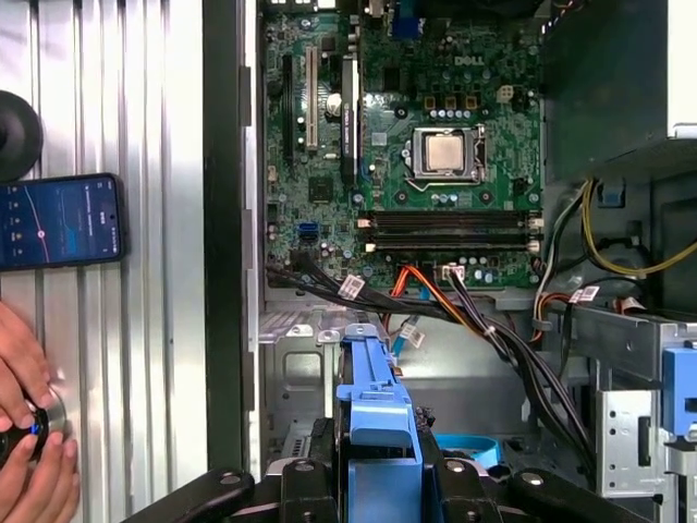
point x=312, y=129 camera range (meters) = 0.369
the green board at x=328, y=163 / the disk at x=376, y=404 distance (meters) = 0.278
camera range to point x=402, y=280 (meters) = 0.345
distance camera to the table at x=143, y=109 (meters) = 0.394
the green board at x=328, y=163 vs the disk at x=376, y=404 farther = green board
camera range to point x=209, y=74 (meters) = 0.222
point x=72, y=272 depth estimate (meters) = 0.395
